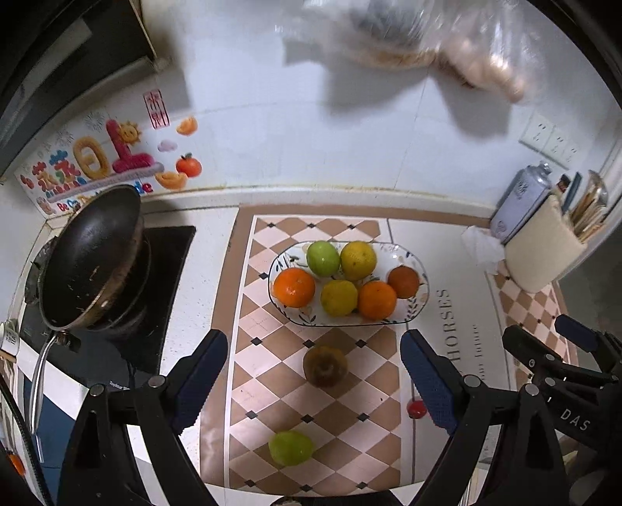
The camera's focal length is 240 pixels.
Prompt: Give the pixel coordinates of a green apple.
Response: (323,258)

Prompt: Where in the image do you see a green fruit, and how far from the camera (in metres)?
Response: (290,448), 0.238 m

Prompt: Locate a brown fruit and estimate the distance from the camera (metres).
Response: (325,366), 0.290 m

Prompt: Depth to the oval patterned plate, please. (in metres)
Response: 0.371 m

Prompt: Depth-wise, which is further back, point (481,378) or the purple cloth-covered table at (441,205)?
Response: not in frame

